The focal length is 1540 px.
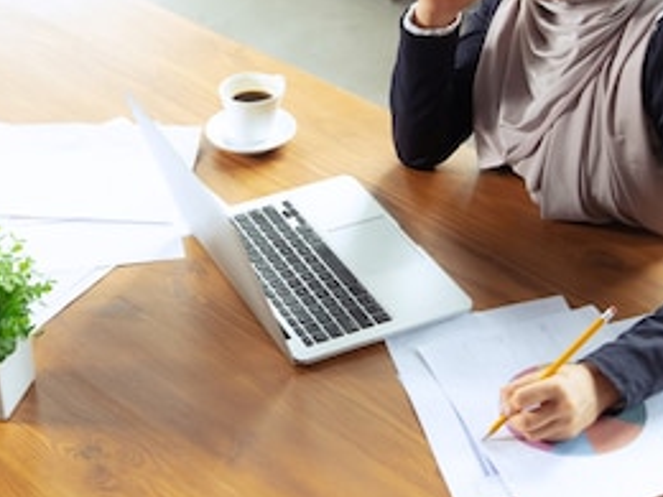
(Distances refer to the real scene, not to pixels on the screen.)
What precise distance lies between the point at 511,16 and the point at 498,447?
63 centimetres

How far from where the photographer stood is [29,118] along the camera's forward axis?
2.08 m

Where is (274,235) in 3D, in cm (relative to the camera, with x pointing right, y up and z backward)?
(-7, 2, -183)

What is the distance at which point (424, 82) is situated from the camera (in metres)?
1.91

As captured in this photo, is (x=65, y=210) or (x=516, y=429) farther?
(x=65, y=210)

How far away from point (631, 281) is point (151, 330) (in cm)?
54

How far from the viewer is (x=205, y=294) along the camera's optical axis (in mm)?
1761

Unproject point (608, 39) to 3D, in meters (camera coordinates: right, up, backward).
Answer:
(0.32, 0.24, -1.79)

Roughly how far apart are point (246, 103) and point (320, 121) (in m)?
0.14

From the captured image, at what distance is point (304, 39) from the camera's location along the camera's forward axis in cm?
383

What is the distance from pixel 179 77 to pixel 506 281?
634mm

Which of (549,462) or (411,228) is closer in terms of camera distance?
(549,462)

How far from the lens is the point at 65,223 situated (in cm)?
189

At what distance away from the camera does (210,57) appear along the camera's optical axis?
2192 millimetres

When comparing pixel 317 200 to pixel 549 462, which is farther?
pixel 317 200

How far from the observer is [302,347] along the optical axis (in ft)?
5.41

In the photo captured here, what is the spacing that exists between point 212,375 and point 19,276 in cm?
24

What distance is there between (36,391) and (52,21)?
0.84m

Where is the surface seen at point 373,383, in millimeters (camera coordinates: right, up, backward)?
(44, -141, -1619)

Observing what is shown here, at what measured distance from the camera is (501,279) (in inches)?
69.2

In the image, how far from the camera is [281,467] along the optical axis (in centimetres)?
151
